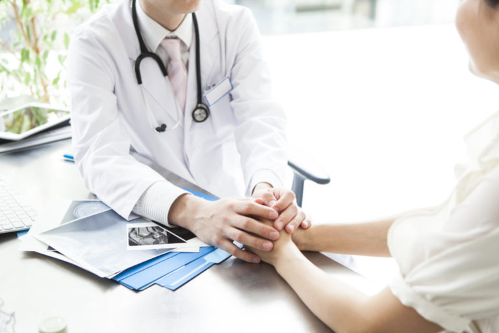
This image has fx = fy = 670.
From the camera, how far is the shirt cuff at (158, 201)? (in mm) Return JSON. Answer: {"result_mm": 1318}
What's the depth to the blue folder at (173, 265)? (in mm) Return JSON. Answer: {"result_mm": 1194}
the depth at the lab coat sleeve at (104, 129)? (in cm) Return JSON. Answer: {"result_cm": 145.8}
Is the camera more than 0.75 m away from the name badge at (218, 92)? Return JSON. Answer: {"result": true}
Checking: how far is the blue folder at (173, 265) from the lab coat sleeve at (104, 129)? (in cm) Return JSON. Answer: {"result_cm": 40.9}
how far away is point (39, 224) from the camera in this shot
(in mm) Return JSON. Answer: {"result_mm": 1293}
